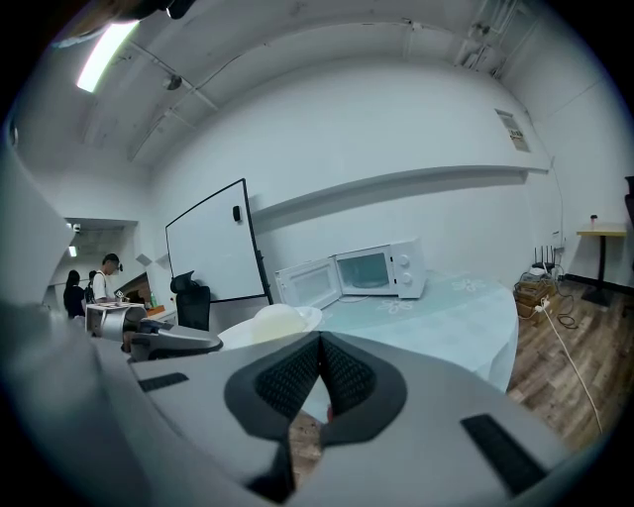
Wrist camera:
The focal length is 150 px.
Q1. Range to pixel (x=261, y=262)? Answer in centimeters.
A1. 105.1 centimeters

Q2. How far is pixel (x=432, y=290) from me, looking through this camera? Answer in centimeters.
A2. 59.9 centimeters

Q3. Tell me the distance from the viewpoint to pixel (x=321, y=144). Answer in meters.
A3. 1.050 meters

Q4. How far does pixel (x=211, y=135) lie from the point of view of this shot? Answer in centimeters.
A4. 124.8 centimeters

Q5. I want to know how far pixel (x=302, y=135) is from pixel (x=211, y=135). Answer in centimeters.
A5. 118.7 centimeters

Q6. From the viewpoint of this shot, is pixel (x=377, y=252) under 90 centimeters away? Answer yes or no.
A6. yes

